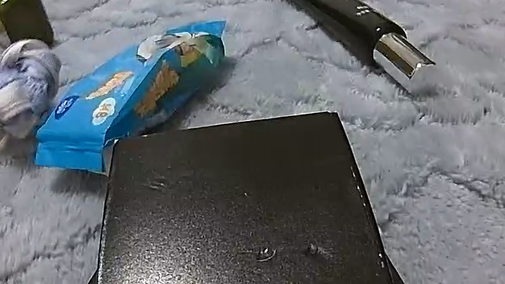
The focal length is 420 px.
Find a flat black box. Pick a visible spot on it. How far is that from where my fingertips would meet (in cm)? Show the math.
Where the fingertips would meet: at (244, 274), depth ≈ 12.9 cm
Flat black box: at (242, 228), depth ≈ 10.1 cm
Forward = object depth − fingertip depth = 10.1 − 12.9 = -2.8 cm
Right of the fingertips ≈ -0.1 cm
Down from the fingertips ≈ -2.0 cm
Straight-line distance = √(forward² + right² + down²) = √((-2.8)² + (-0.1)² + (-2.0)²) = 3.4 cm
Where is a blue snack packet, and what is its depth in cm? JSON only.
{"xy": [134, 91], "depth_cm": 14.1}
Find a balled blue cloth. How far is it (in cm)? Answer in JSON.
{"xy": [19, 84], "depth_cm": 14.8}
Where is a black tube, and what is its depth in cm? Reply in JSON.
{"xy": [349, 24], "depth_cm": 18.4}
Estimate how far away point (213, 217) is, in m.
0.10
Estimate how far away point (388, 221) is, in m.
0.12
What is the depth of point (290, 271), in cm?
9.2
